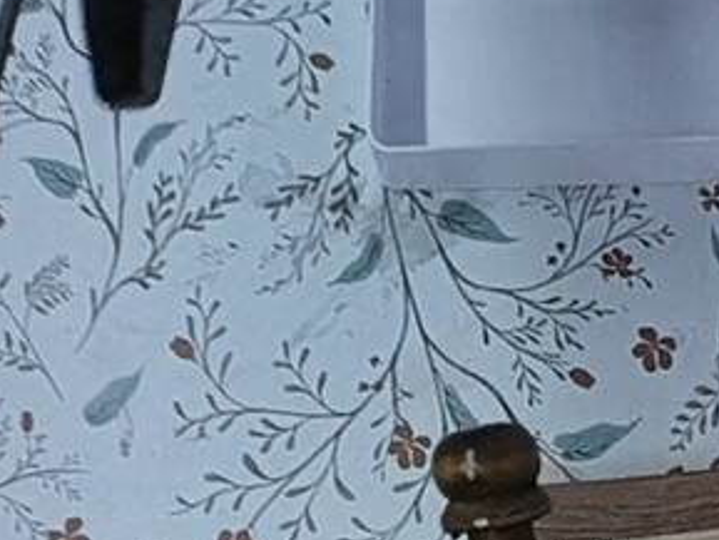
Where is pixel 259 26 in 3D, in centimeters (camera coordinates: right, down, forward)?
(-4.6, -10.5, 36.2)

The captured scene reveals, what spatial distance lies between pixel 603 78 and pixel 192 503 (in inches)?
9.17

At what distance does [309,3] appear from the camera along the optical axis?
36.3 centimetres

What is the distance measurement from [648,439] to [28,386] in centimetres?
23.3

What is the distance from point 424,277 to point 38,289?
0.155 meters

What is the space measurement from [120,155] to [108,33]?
0.840ft

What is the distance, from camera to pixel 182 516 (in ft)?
0.968

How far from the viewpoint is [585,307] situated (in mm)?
305

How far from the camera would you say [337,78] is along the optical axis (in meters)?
0.349

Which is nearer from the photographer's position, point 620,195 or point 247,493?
point 247,493

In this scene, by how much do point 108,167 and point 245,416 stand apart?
0.120 meters

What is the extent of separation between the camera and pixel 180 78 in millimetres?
356

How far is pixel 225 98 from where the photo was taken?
350 millimetres

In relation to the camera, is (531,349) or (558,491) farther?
(531,349)

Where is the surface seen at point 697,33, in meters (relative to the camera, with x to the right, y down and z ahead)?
(0.147, -0.102, 0.338)

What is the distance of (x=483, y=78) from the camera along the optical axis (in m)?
0.340

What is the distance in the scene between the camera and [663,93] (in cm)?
33.0

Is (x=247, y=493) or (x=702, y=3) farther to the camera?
(x=702, y=3)

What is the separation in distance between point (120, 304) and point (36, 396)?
5.0 centimetres

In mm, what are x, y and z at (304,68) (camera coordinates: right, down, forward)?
(-24, -84, 351)

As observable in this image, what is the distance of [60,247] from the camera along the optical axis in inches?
13.16

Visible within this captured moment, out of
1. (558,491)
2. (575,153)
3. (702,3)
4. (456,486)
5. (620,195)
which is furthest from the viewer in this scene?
(702,3)

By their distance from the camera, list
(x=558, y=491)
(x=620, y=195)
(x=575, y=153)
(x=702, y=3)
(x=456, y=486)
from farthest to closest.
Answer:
(x=702, y=3) > (x=620, y=195) > (x=575, y=153) > (x=558, y=491) > (x=456, y=486)
